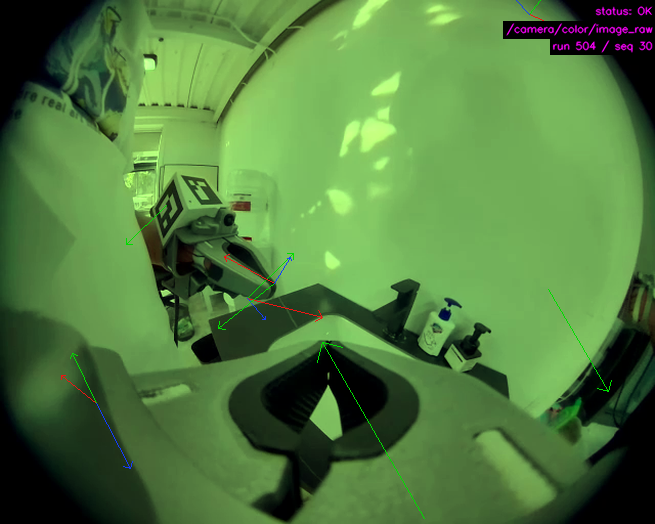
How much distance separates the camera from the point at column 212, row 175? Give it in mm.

2225 mm

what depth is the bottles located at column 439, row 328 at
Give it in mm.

341 mm

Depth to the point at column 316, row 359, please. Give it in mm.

83 mm

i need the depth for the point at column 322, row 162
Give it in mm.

611 mm

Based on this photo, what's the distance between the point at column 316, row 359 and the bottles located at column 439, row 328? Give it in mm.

415 mm

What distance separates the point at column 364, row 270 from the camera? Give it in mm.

560 mm

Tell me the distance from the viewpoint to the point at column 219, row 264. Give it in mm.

148 mm

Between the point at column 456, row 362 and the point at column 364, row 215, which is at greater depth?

The point at column 364, row 215

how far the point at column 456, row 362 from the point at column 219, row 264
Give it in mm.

542 mm

